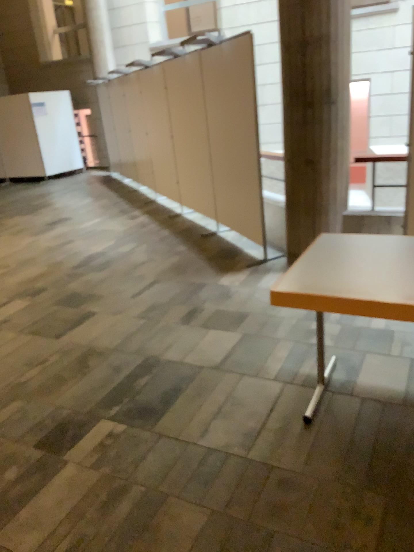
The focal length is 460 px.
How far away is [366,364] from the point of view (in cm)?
264

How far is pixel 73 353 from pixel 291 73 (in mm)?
2630

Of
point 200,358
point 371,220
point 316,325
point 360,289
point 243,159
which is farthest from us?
point 243,159

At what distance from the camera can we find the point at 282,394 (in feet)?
8.12

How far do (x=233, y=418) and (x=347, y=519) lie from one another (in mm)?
742

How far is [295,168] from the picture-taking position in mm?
3861

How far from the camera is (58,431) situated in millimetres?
2352

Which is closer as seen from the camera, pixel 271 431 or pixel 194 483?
pixel 194 483

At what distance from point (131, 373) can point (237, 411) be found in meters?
0.76

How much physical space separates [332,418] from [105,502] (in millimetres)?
1104

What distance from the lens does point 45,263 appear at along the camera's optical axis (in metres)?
4.94

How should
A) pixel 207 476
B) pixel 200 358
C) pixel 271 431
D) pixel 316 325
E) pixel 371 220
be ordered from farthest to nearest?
pixel 371 220 > pixel 200 358 > pixel 316 325 > pixel 271 431 > pixel 207 476

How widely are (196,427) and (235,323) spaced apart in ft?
3.65

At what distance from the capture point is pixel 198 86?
16.3 ft

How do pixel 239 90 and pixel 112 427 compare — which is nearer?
pixel 112 427

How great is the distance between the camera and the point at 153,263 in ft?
15.3

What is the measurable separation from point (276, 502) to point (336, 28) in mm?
3179

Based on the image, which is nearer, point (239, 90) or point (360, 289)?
point (360, 289)

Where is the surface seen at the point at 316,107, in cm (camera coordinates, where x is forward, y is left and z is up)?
(358, -84, 128)

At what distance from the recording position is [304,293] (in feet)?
6.20

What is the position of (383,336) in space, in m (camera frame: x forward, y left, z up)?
(2.95, -1.12, -0.39)

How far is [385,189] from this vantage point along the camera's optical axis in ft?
12.8

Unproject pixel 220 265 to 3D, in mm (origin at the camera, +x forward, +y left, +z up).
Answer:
(4434, -116, 87)
